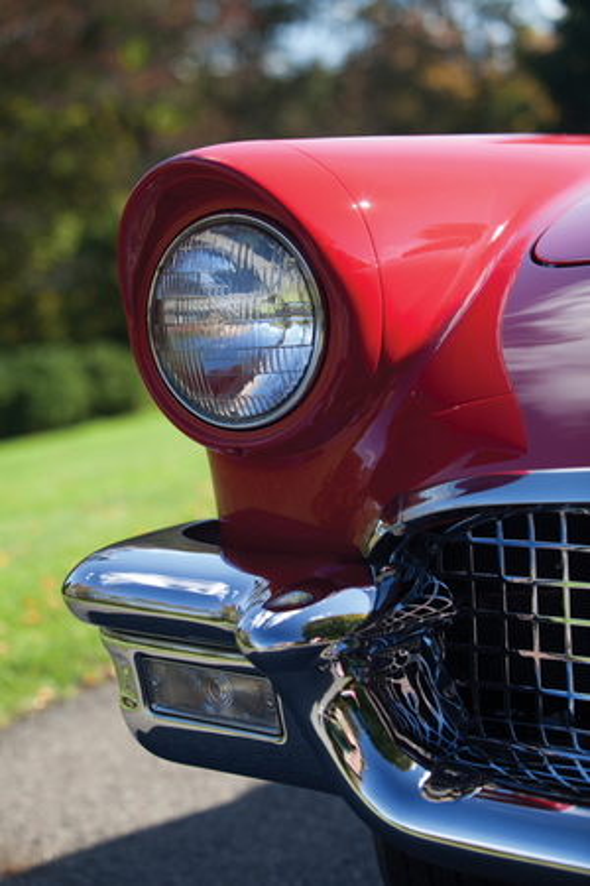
Q: Please work out how wide the headlight lens near (x=235, y=321) is. [cm] A rough figure will do. Answer in JSON.
A: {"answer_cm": 17}
Q: How far is the rectangular light lens near (x=211, y=696) from me, looking through this camera? [cm] A rough figure will do. Answer in JSON.
A: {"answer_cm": 109}
Q: Looking at the chrome headlight bezel, how wide is it? [cm] A rough figure will do. Answer in JSON.
A: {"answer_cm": 17}
Q: Not the pixel distance, the real one: how far is the headlight lens near (x=235, y=321) from the rectangular light lens near (x=211, y=696)? [cm] A rough figure will do. Answer in JSON.
A: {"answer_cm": 33}
